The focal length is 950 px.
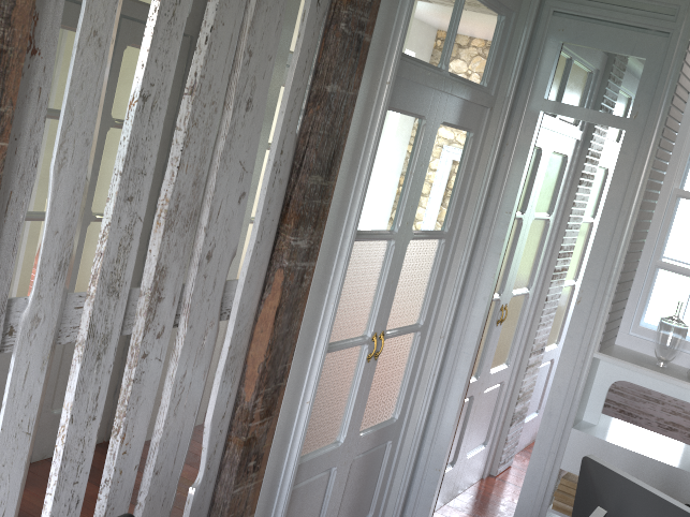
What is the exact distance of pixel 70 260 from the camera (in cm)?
208

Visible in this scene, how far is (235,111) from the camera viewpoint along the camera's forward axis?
2.44m

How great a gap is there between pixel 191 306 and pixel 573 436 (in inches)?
84.8

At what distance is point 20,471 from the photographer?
7.01 ft

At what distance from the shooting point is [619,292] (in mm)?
4047

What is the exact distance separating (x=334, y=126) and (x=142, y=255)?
85.6 inches

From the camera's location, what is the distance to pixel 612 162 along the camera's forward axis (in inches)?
246

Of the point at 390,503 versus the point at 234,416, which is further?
the point at 390,503

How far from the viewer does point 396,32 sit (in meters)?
2.96

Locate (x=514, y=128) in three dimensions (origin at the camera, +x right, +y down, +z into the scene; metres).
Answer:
(0.74, -0.57, 4.10)

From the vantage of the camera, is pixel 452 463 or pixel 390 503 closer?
pixel 390 503

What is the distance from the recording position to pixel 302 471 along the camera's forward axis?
3.42 meters

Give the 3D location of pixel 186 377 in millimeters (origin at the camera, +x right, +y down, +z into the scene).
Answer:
(-429, 322, 2595)

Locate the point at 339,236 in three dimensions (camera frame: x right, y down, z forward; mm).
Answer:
(-16, -70, 3042)

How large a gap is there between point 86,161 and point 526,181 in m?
3.13

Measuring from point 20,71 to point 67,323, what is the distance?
0.63 m

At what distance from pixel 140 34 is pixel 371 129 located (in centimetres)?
171

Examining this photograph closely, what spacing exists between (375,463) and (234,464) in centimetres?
128

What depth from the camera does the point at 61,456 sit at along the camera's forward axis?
7.35ft

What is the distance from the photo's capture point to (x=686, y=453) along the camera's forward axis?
4.09 metres

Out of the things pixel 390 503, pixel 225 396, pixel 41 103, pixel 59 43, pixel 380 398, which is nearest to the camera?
pixel 41 103

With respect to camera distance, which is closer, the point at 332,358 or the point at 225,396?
the point at 225,396

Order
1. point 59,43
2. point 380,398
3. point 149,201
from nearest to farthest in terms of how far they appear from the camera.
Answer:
point 380,398
point 149,201
point 59,43
